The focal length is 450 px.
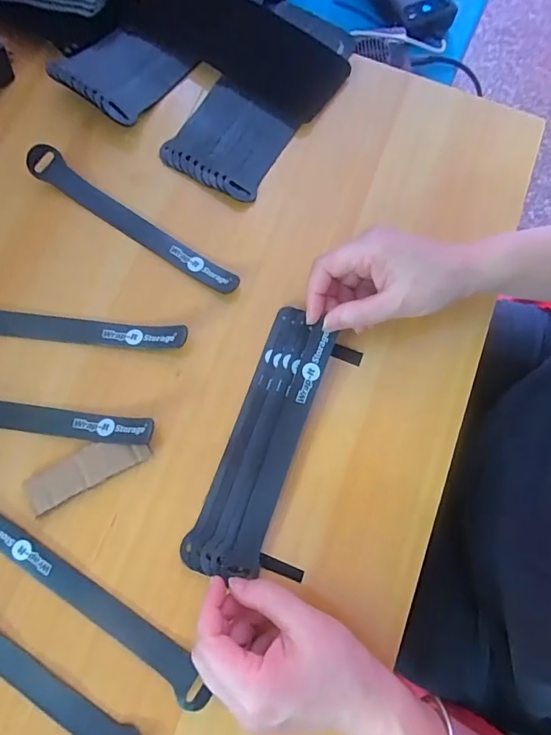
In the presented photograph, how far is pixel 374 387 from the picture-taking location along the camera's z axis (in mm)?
340

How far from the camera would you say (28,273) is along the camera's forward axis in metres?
0.36

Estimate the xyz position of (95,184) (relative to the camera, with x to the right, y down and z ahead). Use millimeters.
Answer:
(-154, -157, 383)

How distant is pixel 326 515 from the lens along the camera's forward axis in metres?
0.33

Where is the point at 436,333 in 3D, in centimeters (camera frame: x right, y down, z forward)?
(12.7, -2.7, 35.3)

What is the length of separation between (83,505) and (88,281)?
0.573ft

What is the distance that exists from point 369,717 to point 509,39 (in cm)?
174.4

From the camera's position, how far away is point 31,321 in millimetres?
352

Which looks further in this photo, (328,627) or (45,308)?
(45,308)

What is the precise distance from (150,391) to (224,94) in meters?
0.28

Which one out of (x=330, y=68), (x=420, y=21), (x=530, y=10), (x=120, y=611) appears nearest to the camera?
(x=120, y=611)

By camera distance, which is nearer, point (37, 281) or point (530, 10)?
point (37, 281)

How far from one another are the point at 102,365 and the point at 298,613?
0.22 m

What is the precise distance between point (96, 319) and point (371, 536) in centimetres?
26.5

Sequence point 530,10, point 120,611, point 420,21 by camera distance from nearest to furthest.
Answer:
point 120,611
point 420,21
point 530,10

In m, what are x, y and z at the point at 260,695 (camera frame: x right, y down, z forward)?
(-0.008, 0.176, 0.240)

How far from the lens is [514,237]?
324mm

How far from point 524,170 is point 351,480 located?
1.083 ft

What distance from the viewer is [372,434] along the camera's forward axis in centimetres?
33.3

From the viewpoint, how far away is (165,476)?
326 mm

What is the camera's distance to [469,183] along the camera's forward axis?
1.366 feet

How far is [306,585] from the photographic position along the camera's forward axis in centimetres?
30.9
